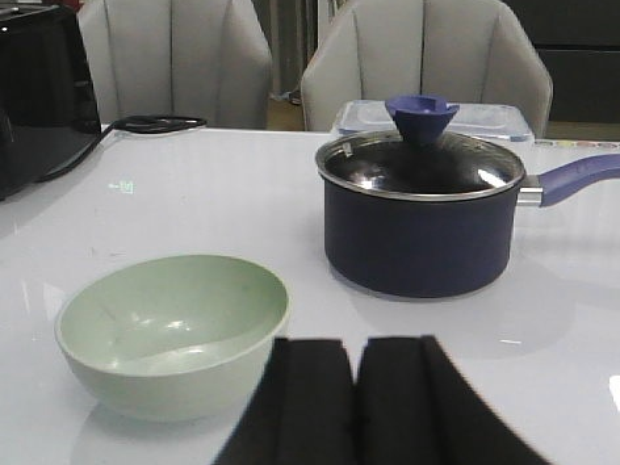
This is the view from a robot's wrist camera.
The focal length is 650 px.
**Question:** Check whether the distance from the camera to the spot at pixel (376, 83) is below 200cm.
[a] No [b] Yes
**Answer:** b

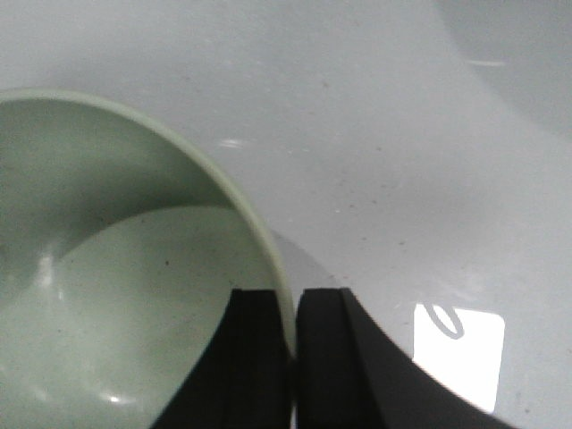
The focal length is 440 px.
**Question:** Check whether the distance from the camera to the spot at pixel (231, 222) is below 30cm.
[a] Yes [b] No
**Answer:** a

